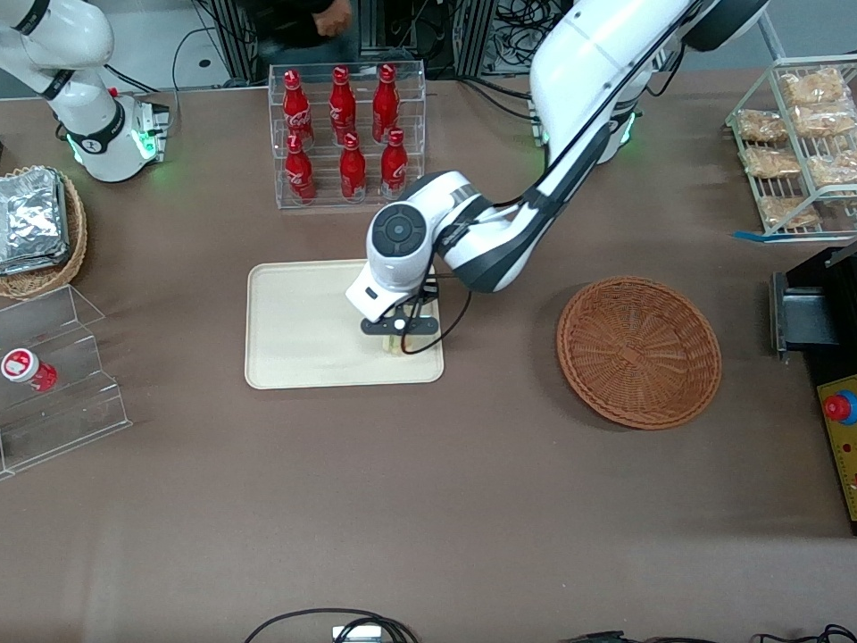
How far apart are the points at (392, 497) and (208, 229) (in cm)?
66.4
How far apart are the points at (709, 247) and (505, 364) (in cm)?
48.6
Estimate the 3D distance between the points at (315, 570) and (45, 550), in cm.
46.5
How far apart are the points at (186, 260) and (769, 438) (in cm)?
113.9
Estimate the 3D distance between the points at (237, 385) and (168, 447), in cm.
16.6
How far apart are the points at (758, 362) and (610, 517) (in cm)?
41.3
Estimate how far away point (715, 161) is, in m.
1.25
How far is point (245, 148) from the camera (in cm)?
132.2
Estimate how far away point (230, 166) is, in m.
1.31
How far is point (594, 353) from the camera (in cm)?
107.9
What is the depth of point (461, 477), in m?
1.03
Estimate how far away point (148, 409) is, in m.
1.10
